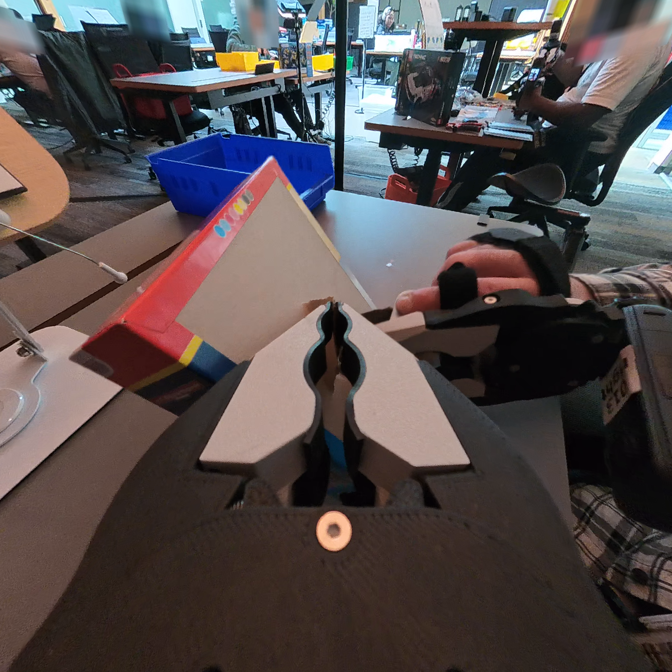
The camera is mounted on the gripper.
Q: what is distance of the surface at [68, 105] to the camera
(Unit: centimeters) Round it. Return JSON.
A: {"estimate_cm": 251}
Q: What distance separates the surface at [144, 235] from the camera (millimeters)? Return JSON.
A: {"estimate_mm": 524}
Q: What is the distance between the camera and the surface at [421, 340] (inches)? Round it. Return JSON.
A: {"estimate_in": 7}
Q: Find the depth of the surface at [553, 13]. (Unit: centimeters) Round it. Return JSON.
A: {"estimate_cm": 177}
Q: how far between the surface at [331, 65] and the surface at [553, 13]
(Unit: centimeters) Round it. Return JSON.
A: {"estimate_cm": 204}
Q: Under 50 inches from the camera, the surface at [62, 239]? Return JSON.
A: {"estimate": false}
